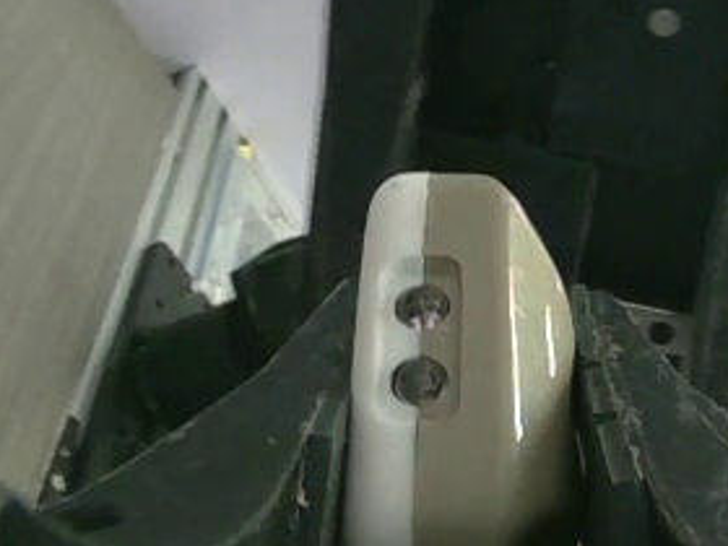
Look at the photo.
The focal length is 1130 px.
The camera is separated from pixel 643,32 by 216mm.
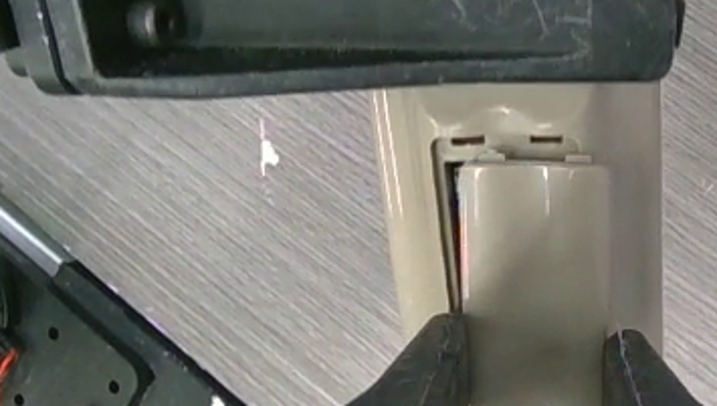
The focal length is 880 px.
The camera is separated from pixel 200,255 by 411mm.
